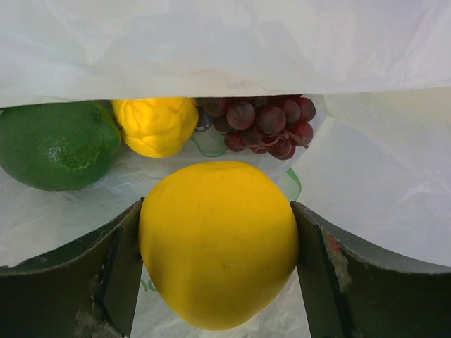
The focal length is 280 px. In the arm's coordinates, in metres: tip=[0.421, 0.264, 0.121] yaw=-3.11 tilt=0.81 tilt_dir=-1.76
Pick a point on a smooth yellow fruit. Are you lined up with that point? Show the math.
Smooth yellow fruit: at (218, 246)
Spot straight below the gripper: (220, 208)
Gap right in the picture ≈ -0.009 m
Gap up in the picture ≈ -0.007 m
Picture right, in the arm's axes = (cos(yaw), sin(yaw)) = (cos(-3.11), sin(-3.11)) = (-1.000, -0.032)
Picture up, in the arm's axes = (-sin(yaw), cos(yaw)) = (0.032, -1.000)
Move = gap right * picture right + gap up * picture up = -0.009 * (-1.000, -0.032) + (-0.007) * (0.032, -1.000) = (0.009, 0.007) m
Target = tip + move = (0.421, 0.264) + (0.009, 0.007) = (0.430, 0.271) m
Distance to move = sqrt(0.009^2 + 0.007^2) = 0.011 m
Lined up (within 0.02 m)? 0.011 < 0.02, so yes
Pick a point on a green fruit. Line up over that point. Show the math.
Green fruit: at (56, 144)
Spot straight below the gripper: (220, 208)
Gap right in the picture ≈ -0.091 m
Gap up in the picture ≈ 0.035 m
Picture right, in the arm's axes = (cos(yaw), sin(yaw)) = (cos(-3.11), sin(-3.11)) = (-1.000, -0.032)
Picture up, in the arm's axes = (-sin(yaw), cos(yaw)) = (0.032, -1.000)
Move = gap right * picture right + gap up * picture up = -0.091 * (-1.000, -0.032) + 0.035 * (0.032, -1.000) = (0.092, -0.032) m
Target = tip + move = (0.421, 0.264) + (0.092, -0.032) = (0.513, 0.232) m
Distance to move = sqrt(0.092^2 + (-0.032)^2) = 0.097 m
Lined up before moving (within 0.02 m)? 0.097 >= 0.02, so no
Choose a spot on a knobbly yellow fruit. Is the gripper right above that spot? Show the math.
Knobbly yellow fruit: at (155, 125)
Spot straight below the gripper: (220, 208)
Gap right in the picture ≈ -0.034 m
Gap up in the picture ≈ 0.047 m
Picture right, in the arm's axes = (cos(yaw), sin(yaw)) = (cos(-3.11), sin(-3.11)) = (-1.000, -0.032)
Picture up, in the arm's axes = (-sin(yaw), cos(yaw)) = (0.032, -1.000)
Move = gap right * picture right + gap up * picture up = -0.034 * (-1.000, -0.032) + 0.047 * (0.032, -1.000) = (0.036, -0.046) m
Target = tip + move = (0.421, 0.264) + (0.036, -0.046) = (0.457, 0.218) m
Distance to move = sqrt(0.036^2 + (-0.046)^2) = 0.058 m
Lined up (within 0.02 m)? 0.058 >= 0.02, so no
